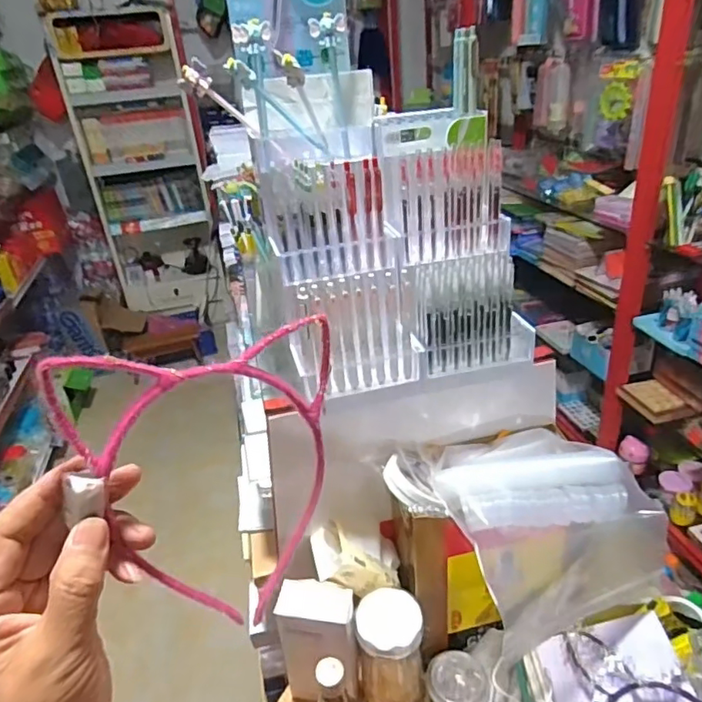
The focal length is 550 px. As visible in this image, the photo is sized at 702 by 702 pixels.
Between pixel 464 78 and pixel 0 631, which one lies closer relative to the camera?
pixel 0 631

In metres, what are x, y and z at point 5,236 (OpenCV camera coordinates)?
(-1.493, -0.494, 2.390)

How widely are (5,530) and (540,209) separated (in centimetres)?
207.3

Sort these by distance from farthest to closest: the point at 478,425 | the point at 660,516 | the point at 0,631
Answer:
the point at 478,425
the point at 660,516
the point at 0,631

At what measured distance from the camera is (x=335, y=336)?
642 millimetres

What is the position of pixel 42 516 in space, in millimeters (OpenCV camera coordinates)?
(-140, 75, 251)

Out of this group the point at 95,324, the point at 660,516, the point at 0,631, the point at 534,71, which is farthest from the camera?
the point at 95,324

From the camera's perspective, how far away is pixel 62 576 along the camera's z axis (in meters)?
0.23

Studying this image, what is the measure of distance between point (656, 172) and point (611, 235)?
29.5 cm

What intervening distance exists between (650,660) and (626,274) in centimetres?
113.9

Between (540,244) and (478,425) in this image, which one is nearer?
(478,425)

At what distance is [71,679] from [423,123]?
2.174 ft

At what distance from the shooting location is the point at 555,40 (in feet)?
6.51

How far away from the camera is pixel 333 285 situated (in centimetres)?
60.8

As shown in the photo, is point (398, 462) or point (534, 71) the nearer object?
point (398, 462)

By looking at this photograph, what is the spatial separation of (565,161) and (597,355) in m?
0.80

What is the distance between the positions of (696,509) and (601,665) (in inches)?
45.30

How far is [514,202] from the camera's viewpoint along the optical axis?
217.1 cm

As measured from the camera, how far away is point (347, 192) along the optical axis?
643 millimetres

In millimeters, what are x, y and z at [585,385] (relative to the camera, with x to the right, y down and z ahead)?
(864, 126, 2036)

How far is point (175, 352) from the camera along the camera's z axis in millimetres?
2821

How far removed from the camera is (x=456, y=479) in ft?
2.21

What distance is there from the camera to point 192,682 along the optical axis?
56.24 inches
